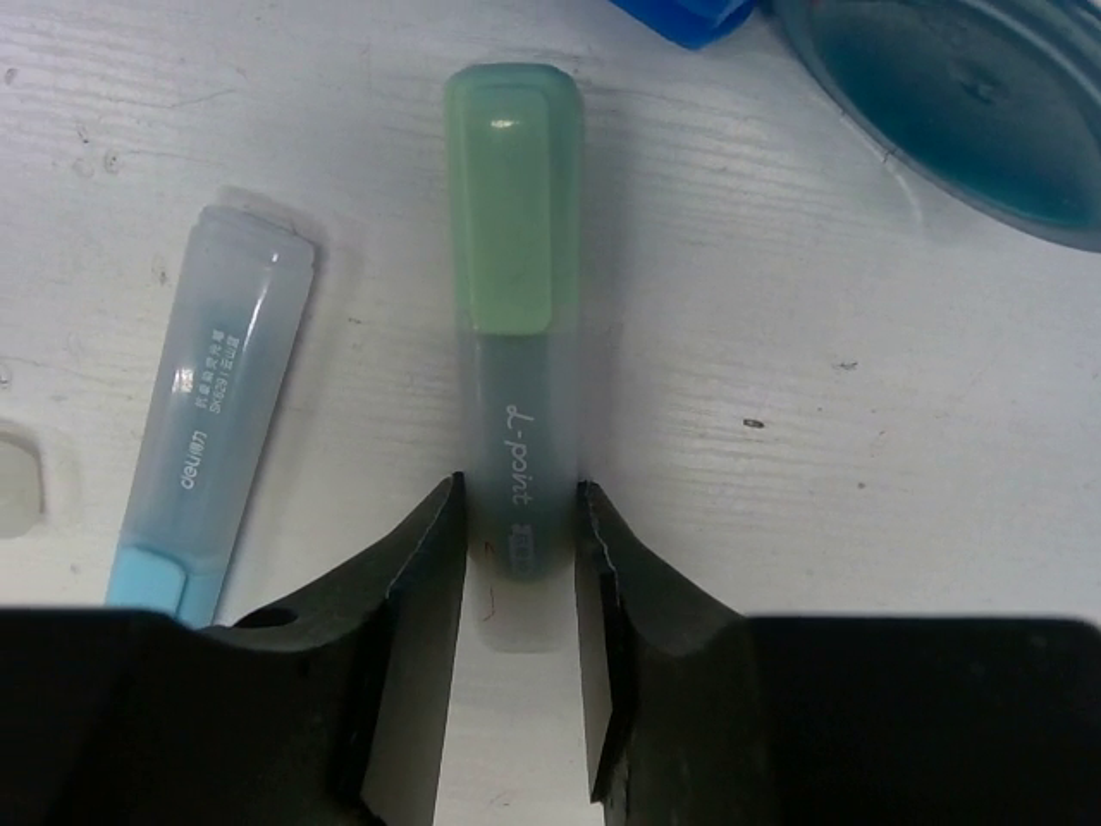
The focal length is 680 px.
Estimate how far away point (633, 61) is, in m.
0.121
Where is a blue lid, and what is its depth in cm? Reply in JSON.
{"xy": [976, 90], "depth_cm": 8.7}
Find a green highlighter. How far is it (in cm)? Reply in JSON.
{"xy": [513, 112], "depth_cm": 10.9}
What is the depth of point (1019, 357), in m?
0.135
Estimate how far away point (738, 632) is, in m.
0.035
